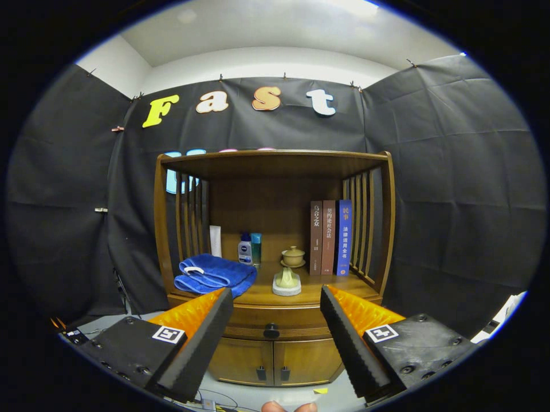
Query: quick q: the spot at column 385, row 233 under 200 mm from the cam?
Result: no
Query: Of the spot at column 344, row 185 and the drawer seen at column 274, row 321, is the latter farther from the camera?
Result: no
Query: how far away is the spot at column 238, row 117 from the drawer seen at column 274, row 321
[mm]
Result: approx. 1262 mm
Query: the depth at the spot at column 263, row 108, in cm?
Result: approx. 112.4 cm
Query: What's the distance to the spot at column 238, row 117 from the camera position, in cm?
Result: approx. 110.5 cm
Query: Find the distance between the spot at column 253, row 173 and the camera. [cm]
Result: approx. 59.6 cm
